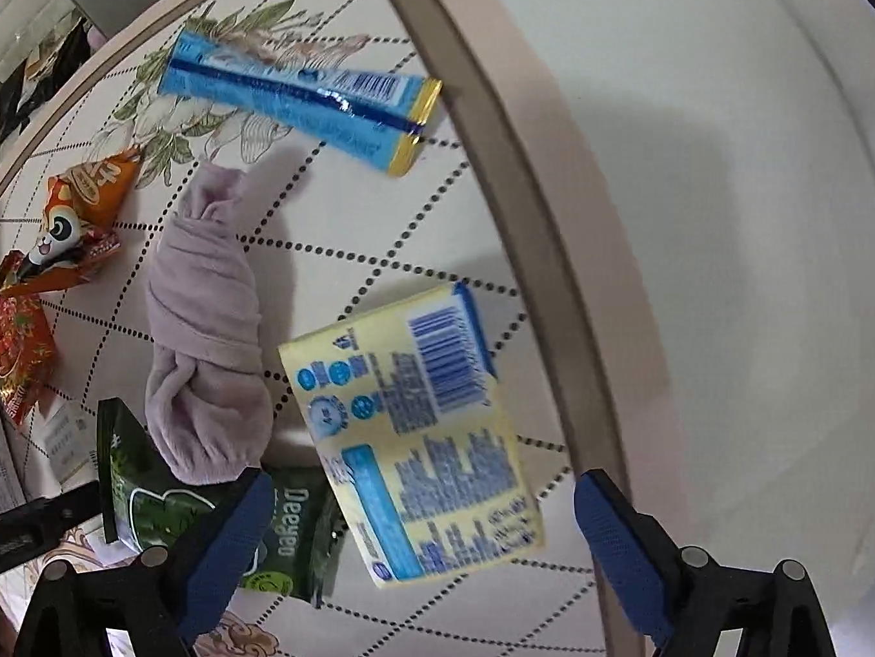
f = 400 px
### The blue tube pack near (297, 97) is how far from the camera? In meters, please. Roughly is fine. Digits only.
0.13

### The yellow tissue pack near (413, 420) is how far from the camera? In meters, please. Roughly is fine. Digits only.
0.11

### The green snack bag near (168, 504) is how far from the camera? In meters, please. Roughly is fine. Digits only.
0.12

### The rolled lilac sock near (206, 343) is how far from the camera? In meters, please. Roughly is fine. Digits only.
0.13

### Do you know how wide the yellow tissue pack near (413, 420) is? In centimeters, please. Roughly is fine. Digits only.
5

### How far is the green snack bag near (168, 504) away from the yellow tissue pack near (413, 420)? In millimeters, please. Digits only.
103

